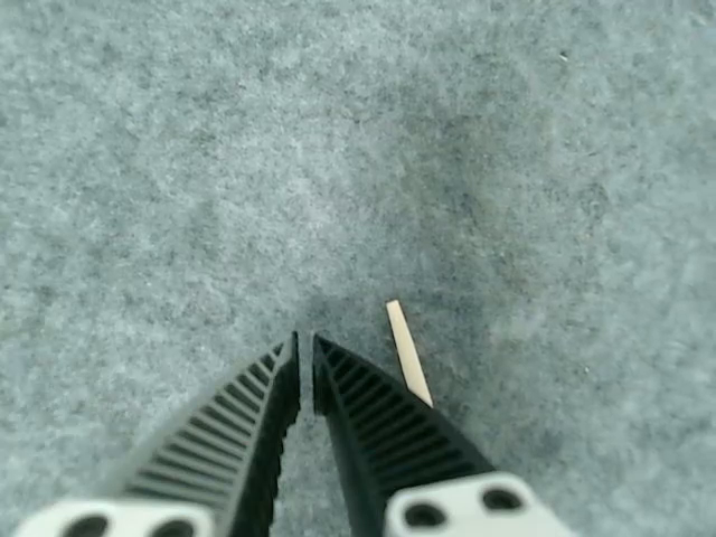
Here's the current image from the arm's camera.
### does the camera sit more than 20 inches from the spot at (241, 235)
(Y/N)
N.

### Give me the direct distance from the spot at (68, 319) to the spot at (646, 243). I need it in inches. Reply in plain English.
7.9 inches or so.

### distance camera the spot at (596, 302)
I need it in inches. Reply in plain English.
7.0 inches or so.

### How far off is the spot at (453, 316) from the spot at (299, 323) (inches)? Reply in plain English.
It comes to 2.1 inches.

